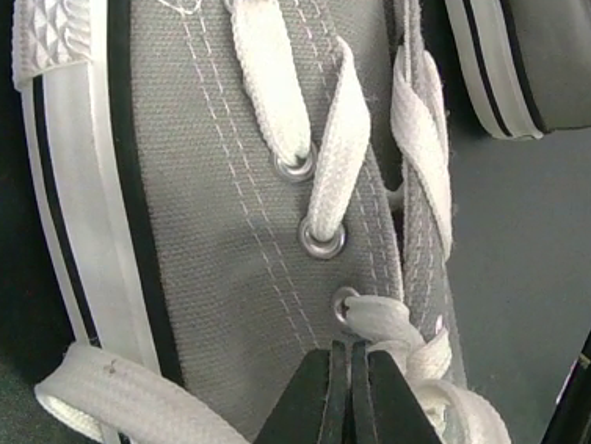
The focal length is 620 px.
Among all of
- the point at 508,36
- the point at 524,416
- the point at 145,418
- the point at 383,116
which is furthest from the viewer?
the point at 524,416

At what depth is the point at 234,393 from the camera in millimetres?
117

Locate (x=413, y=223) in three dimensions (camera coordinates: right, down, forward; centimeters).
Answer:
(2.3, 0.0, 12.0)

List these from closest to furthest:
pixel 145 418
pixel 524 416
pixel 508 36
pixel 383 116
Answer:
1. pixel 145 418
2. pixel 383 116
3. pixel 508 36
4. pixel 524 416

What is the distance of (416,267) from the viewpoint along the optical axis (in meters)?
0.12

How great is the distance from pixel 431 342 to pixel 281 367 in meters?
0.03

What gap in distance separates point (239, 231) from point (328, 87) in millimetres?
33

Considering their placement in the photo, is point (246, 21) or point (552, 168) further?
point (552, 168)

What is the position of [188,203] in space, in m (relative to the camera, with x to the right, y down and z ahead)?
(-0.019, -0.004, 0.112)

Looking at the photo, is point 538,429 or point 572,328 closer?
point 538,429

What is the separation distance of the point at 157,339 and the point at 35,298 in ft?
0.10

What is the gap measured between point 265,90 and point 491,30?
160mm

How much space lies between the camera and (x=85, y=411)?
110 mm

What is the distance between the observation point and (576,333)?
37.6cm

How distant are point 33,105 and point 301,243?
5.5 centimetres

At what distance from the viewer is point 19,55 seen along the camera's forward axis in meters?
0.11

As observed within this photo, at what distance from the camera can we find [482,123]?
26.3cm

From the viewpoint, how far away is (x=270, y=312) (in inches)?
4.70

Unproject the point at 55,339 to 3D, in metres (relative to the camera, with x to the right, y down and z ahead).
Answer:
(-0.047, 0.023, 0.126)

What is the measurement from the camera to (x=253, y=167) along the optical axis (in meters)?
0.12

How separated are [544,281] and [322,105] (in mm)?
262

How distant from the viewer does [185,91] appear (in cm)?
11.1

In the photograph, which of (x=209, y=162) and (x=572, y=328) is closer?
(x=209, y=162)
